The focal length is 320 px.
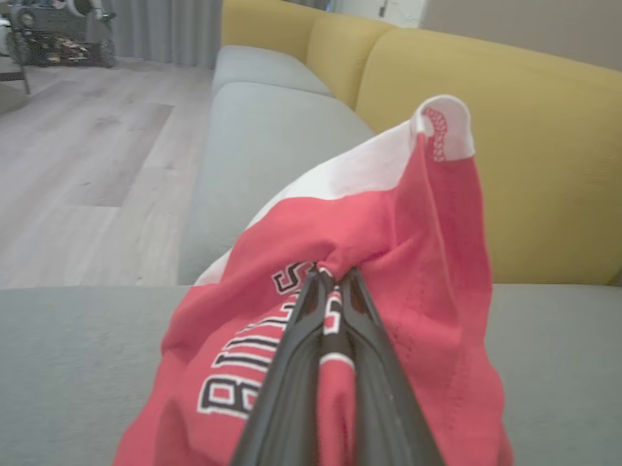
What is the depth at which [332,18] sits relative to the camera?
1.933 metres

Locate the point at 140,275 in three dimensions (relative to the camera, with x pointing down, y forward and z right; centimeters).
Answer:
(11.2, 84.8, -44.4)

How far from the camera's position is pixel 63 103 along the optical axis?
1.770 metres

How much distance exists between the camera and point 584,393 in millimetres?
293

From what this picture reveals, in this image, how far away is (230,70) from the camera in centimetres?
155.1

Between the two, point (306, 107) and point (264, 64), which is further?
point (264, 64)

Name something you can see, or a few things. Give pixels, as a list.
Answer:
- lettering [220,395]

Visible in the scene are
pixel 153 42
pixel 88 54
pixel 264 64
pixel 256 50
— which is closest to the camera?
pixel 264 64

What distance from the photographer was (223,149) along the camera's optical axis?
740 millimetres

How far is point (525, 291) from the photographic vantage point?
0.454 meters

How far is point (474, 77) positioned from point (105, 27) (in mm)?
2946

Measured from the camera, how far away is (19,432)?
212mm

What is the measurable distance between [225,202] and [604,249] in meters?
0.718

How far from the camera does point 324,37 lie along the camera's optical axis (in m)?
1.971

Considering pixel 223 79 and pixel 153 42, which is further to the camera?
pixel 153 42

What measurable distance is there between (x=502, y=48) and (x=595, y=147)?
1.362 ft

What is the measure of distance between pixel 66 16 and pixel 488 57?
2950 mm

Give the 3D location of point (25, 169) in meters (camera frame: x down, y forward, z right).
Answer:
(-0.228, 1.168, -1.016)
